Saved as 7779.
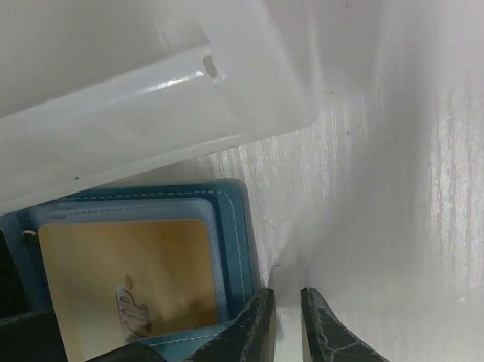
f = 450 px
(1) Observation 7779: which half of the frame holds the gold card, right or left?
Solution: Left
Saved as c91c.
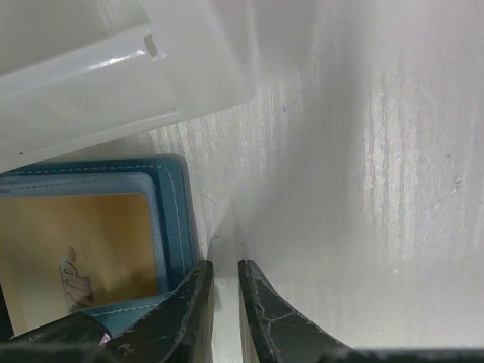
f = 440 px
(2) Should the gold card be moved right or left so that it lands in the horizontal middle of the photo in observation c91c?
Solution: Right
